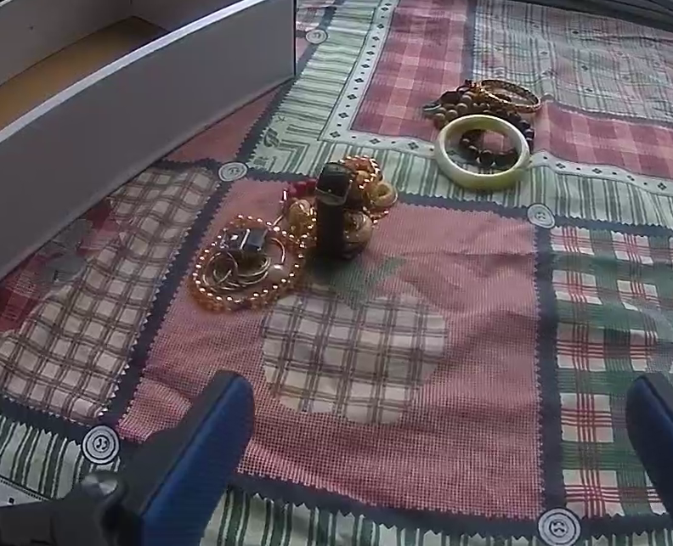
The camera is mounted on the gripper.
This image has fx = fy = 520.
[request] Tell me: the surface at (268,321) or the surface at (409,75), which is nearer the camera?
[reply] The surface at (268,321).
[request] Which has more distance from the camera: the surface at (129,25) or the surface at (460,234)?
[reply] The surface at (129,25).
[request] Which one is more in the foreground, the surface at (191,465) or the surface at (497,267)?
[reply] The surface at (191,465).
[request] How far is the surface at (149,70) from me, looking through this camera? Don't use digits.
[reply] Thirty-six centimetres.
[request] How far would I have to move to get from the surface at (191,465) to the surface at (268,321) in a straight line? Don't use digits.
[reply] Twenty-four centimetres.
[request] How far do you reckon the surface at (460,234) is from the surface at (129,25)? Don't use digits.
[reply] Fifty-two centimetres.
